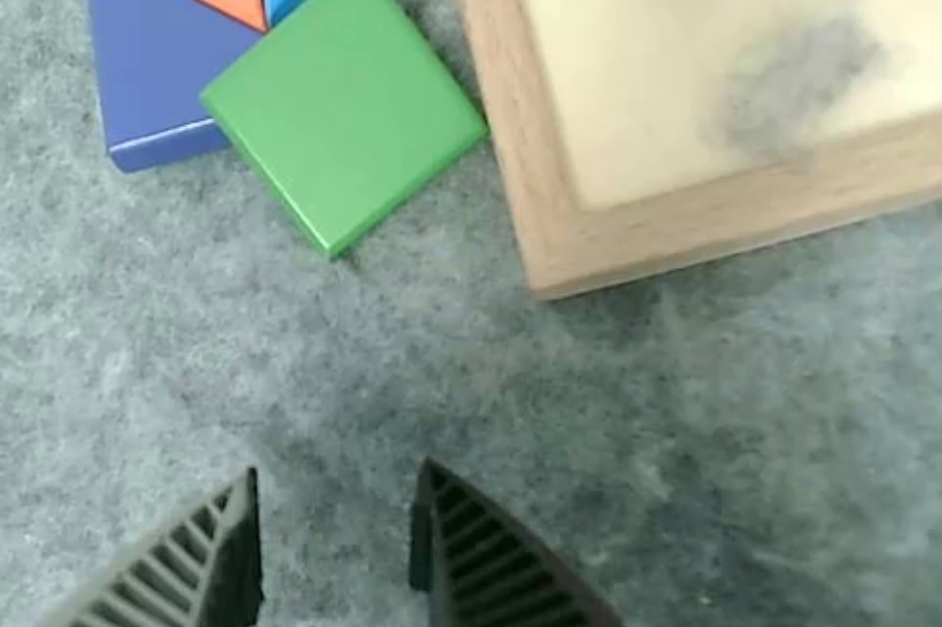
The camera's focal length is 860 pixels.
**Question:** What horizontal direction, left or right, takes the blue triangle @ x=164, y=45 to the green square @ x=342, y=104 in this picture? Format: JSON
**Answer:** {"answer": "right"}

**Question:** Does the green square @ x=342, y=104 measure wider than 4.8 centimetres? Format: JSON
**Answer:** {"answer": false}

